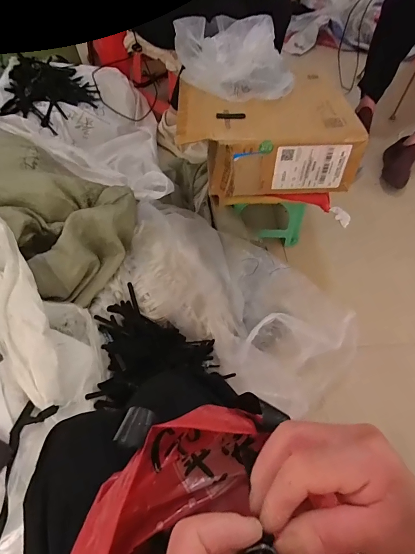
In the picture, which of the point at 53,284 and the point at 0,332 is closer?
the point at 0,332

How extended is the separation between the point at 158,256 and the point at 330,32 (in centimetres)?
181.5

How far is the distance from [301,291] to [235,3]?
2.722 ft

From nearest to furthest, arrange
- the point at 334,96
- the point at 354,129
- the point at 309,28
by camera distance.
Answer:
1. the point at 354,129
2. the point at 334,96
3. the point at 309,28

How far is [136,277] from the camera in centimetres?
75.6

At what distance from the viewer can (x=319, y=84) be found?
2.727ft

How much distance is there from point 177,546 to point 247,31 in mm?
927

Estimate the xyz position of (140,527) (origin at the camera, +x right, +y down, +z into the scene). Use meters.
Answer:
(-0.056, 0.208, 0.276)

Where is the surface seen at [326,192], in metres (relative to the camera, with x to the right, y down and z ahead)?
(0.284, -0.201, 0.797)

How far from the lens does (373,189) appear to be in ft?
3.895

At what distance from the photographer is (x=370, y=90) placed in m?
1.266

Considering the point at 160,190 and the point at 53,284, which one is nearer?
the point at 53,284

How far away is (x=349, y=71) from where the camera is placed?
155.6 cm

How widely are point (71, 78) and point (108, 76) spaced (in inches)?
4.96

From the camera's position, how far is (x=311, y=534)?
0.538ft

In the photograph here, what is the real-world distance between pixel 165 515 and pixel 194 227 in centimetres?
60.2

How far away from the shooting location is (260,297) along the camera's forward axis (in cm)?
78.5

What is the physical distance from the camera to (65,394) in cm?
60.3

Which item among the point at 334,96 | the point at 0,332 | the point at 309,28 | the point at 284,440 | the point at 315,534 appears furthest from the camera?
the point at 309,28

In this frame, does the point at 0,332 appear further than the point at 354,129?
No

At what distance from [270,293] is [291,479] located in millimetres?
631

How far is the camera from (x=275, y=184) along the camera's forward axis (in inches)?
29.29

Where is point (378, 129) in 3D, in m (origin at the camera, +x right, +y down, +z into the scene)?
(0.745, -0.643, 1.452)
